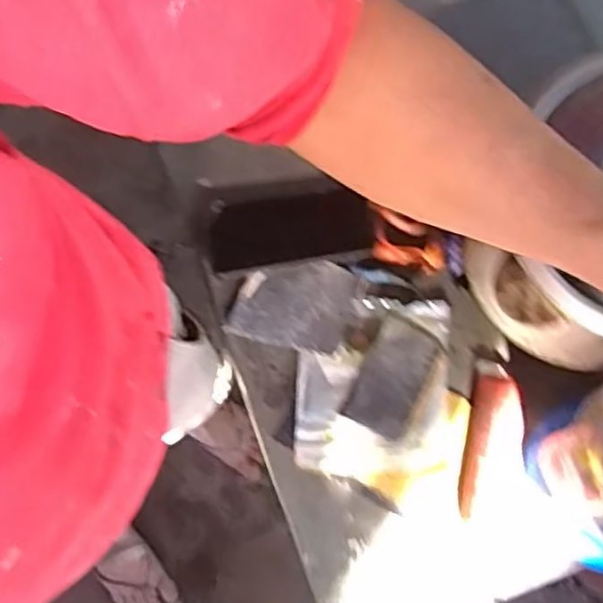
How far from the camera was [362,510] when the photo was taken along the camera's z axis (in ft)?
2.264

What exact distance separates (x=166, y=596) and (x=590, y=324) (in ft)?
3.486

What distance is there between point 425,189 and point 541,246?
67 mm

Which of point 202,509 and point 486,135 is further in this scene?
point 202,509

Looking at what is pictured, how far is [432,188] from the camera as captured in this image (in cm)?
34.6

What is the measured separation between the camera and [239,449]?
1345 mm

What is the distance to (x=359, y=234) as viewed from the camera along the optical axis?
0.738m

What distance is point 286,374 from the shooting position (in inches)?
27.71

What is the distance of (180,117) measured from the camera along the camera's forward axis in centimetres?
27.1

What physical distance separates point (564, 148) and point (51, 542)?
328 mm

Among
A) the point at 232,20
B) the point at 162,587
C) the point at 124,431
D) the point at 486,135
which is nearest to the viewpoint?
the point at 232,20

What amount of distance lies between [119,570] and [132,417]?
0.964 meters

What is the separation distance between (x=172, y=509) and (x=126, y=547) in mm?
107

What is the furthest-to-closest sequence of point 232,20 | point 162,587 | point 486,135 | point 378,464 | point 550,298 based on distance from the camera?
point 162,587
point 378,464
point 550,298
point 486,135
point 232,20

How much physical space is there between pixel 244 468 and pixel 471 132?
112.8cm

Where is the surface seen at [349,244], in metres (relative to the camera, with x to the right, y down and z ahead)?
(0.049, -0.059, 0.735)

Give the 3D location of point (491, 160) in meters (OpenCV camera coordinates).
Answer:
(0.089, -0.066, 0.332)

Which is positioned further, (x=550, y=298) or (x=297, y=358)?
(x=297, y=358)

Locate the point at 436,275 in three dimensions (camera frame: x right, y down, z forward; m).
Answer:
(0.140, -0.027, 0.735)

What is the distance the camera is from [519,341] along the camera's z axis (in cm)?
68.0

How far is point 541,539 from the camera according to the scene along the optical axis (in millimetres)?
686

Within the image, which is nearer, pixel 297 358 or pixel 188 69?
pixel 188 69

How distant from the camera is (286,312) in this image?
2.346 ft
